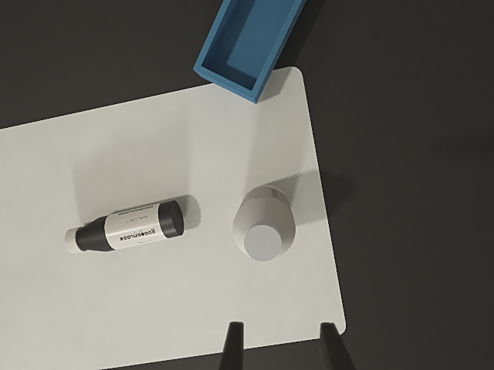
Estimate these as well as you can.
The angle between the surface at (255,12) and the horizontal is 0 deg.
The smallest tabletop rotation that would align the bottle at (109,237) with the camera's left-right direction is 13 deg.
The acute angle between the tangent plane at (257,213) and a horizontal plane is 60 deg.
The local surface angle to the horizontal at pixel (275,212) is 60 deg.
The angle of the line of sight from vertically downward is 8 deg.
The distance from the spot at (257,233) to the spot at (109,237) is 7.9 inches.
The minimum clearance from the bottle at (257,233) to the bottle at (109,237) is 2.8 inches.
